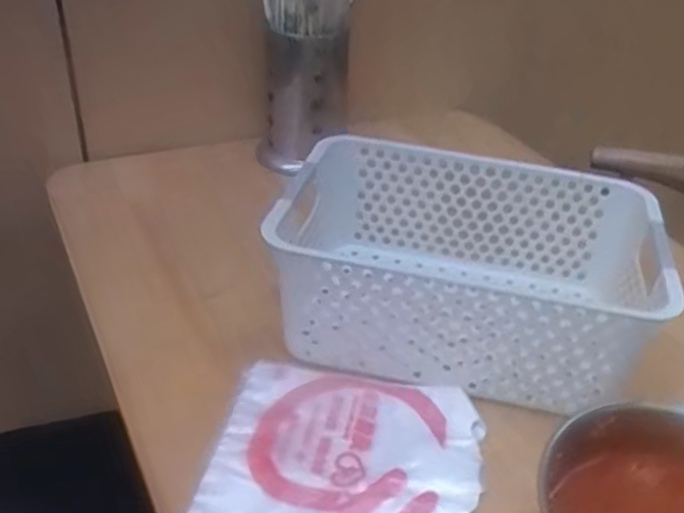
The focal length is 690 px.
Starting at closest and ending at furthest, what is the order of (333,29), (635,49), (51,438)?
(333,29), (51,438), (635,49)

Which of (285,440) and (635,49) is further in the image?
(635,49)

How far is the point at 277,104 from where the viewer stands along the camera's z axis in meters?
0.795

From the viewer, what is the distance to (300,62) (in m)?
0.759

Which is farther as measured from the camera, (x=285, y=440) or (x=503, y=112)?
(x=503, y=112)

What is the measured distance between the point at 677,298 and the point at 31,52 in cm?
61.6

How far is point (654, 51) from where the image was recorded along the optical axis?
1287 mm

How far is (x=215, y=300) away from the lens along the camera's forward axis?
0.613 metres

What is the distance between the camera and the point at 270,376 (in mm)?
537

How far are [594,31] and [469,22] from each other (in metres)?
0.313

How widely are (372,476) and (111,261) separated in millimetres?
375

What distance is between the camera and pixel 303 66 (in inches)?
30.01

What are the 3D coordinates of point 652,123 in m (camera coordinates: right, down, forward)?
(0.624, -0.267, 1.358)

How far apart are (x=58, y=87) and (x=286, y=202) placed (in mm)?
340

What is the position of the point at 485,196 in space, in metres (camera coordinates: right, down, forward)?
(0.133, -0.055, 0.638)

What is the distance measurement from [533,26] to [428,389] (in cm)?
82.0

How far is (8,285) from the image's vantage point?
2.398 feet

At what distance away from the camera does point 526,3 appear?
110.3cm

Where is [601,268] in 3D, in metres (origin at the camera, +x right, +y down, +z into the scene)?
(0.244, 0.011, 0.642)

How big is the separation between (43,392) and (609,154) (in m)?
0.818

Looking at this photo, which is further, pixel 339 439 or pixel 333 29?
pixel 333 29

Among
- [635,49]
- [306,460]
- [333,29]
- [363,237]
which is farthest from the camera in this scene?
[635,49]

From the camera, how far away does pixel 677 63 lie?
130.8 cm
